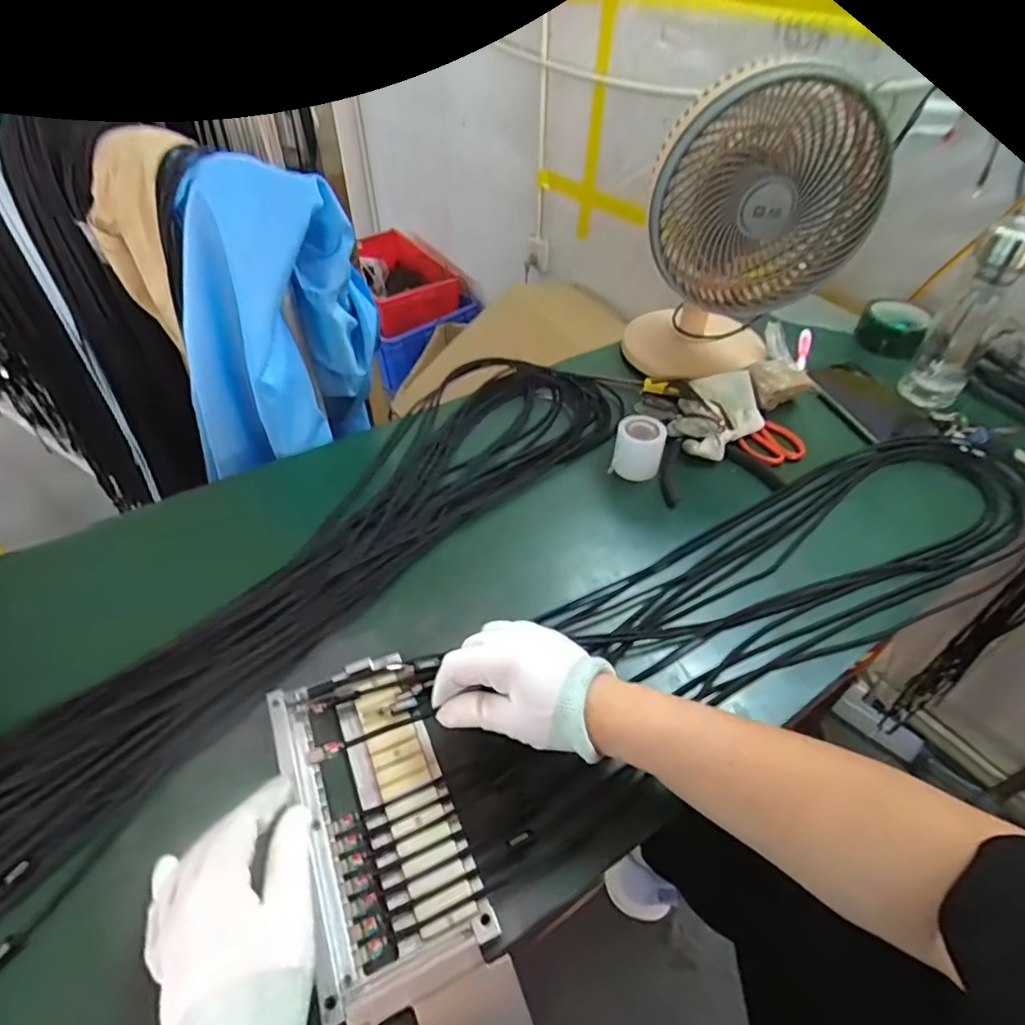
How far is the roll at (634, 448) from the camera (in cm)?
61.9
